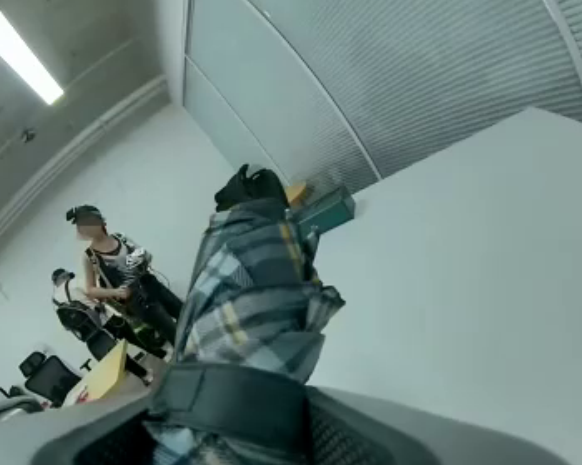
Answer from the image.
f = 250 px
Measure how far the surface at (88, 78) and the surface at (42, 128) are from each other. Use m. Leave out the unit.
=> 0.898
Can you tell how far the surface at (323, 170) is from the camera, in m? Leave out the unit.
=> 1.845
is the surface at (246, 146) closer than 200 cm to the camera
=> No.
